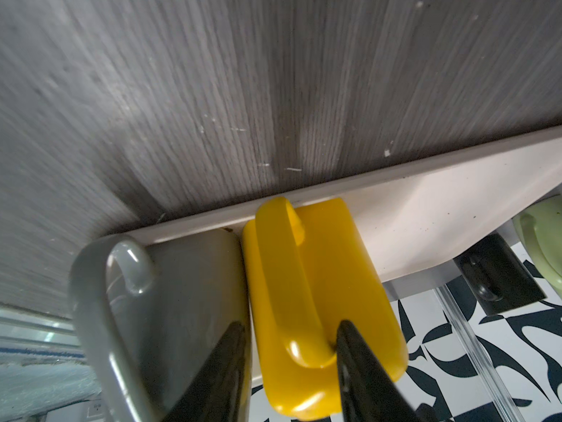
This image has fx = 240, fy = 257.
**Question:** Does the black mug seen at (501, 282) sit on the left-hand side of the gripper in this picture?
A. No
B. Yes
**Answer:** A.

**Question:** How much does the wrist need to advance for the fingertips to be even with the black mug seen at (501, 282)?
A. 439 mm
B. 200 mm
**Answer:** B.

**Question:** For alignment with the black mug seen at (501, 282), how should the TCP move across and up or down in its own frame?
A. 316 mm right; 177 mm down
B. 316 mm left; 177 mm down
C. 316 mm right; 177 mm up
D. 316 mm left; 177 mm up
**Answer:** A.

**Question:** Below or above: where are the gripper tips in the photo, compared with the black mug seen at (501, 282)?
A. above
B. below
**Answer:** B.

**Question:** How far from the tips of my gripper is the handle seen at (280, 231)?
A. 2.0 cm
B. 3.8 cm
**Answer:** B.

